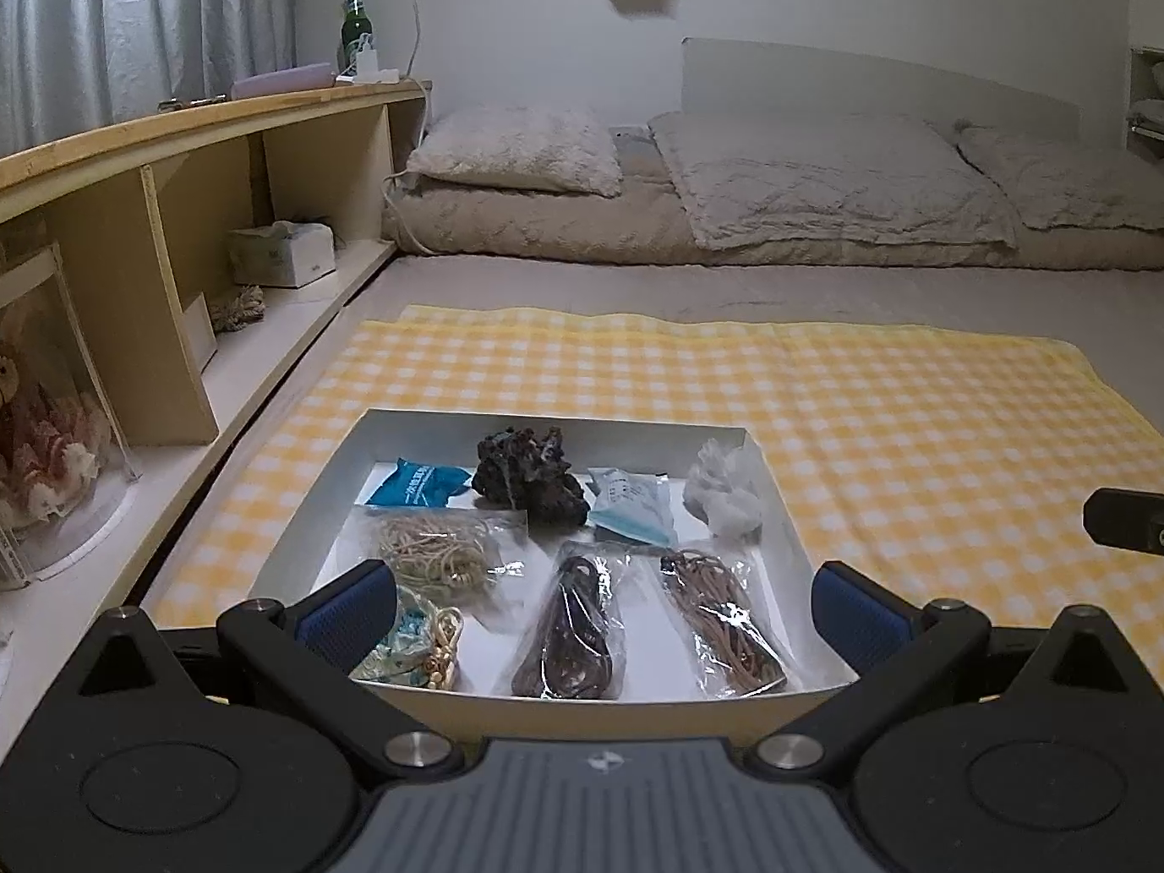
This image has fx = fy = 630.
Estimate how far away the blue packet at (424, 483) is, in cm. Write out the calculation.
Real span: about 6.7 cm
Opposite edges: (379, 483), (467, 483)
Span in pixels = 467 - 379 = 88 px
Depth = focal length * real span / span in pixels = 630 * 6.7 / 88 = 48.0 cm
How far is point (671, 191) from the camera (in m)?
1.07
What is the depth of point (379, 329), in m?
0.73
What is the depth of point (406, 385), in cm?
62.3
